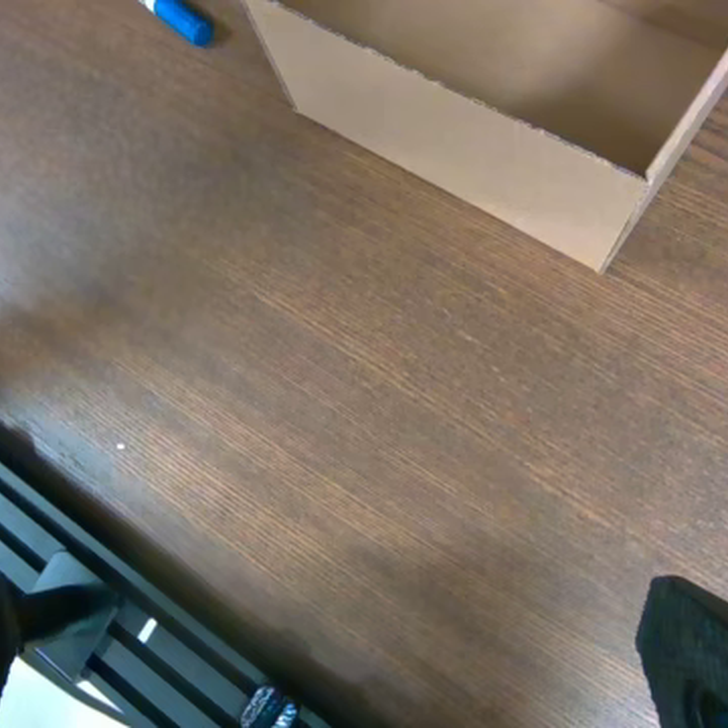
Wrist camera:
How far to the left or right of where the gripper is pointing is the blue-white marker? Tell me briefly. About 3.1 in to the left, I think.
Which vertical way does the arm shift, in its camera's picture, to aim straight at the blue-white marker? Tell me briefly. Up, in the image.
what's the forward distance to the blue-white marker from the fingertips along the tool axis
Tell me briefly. 14.5 in ahead.
